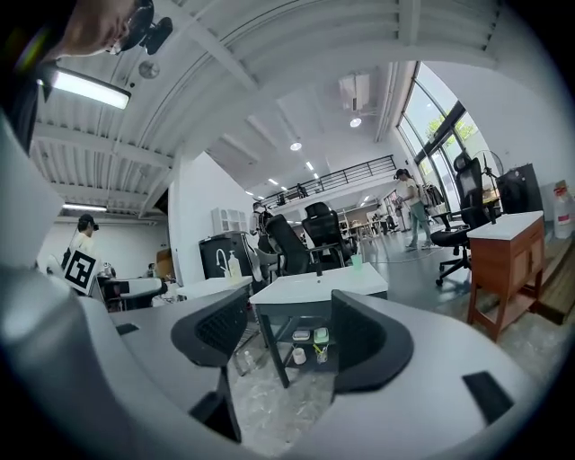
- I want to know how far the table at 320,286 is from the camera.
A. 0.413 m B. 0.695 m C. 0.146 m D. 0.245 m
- B.
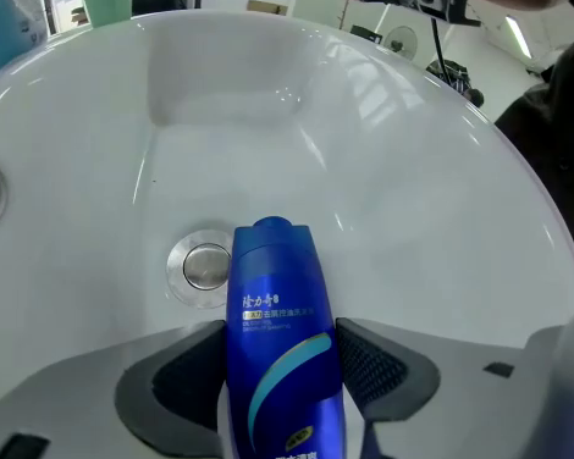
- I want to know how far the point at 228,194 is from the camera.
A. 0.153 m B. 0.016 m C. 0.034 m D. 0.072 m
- A.
